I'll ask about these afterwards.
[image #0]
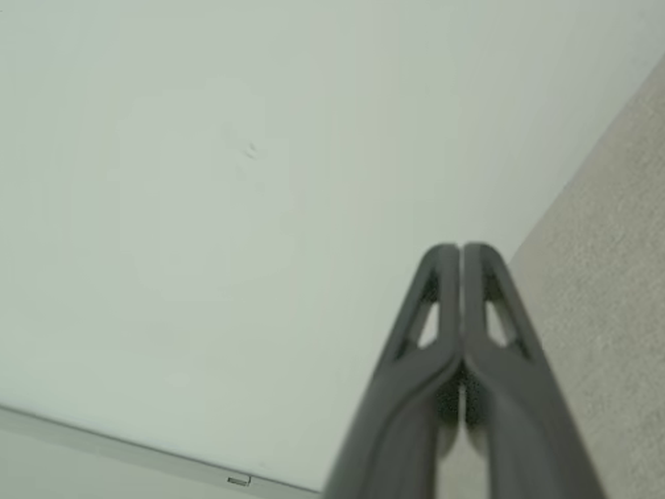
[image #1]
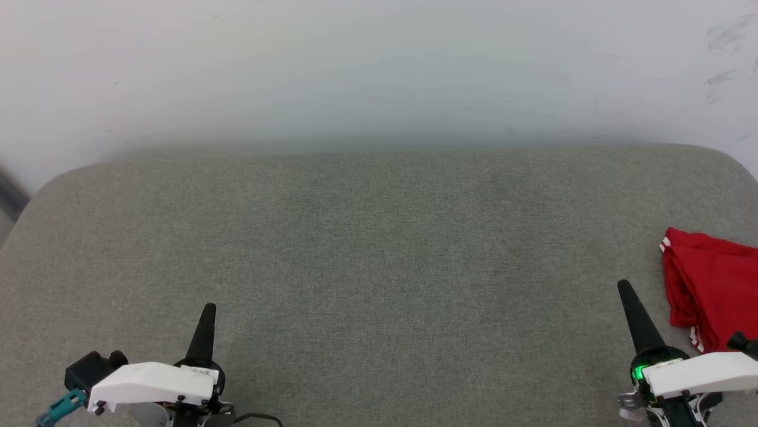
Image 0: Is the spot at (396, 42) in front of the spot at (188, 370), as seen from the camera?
yes
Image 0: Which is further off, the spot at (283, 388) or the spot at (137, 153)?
the spot at (283, 388)
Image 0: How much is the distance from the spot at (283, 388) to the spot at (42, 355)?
33.4 centimetres
